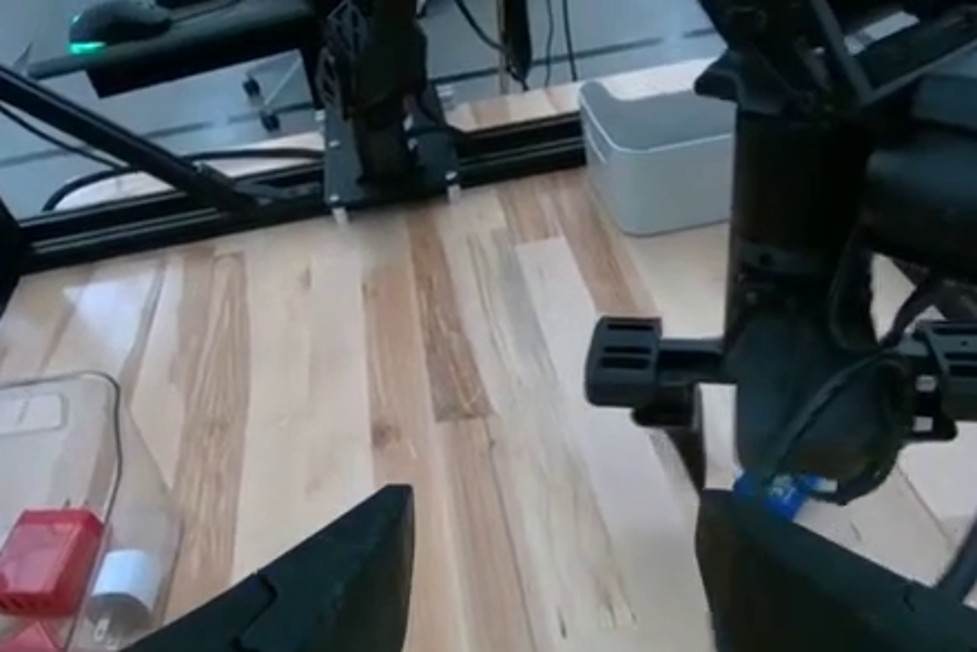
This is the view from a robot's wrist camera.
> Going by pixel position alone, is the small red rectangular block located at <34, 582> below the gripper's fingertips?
Yes
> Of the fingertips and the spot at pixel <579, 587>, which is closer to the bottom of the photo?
The spot at pixel <579, 587>
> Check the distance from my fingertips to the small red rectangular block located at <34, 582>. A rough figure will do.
About 40 cm
